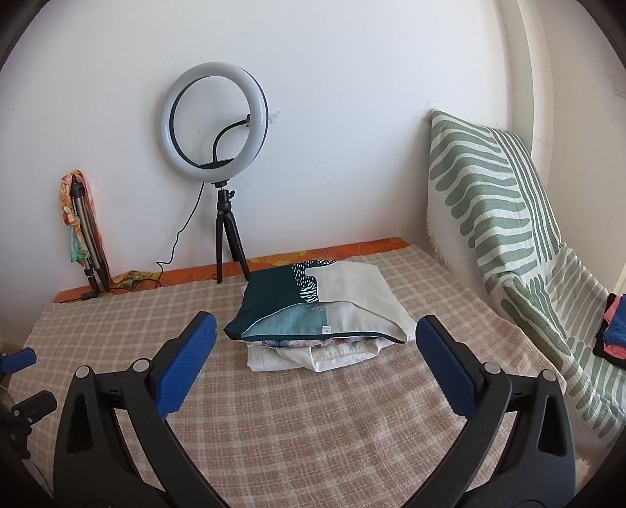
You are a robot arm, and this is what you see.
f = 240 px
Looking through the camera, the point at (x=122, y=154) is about 406 millimeters away.
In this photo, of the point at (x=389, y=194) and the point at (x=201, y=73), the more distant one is the point at (x=389, y=194).
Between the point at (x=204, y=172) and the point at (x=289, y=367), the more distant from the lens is the point at (x=204, y=172).
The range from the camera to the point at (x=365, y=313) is 372 millimeters.
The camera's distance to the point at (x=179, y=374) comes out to 70 millimeters.
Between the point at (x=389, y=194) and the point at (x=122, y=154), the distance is 732 millimeters.
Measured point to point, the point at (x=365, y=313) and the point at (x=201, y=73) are 523 millimeters apart.
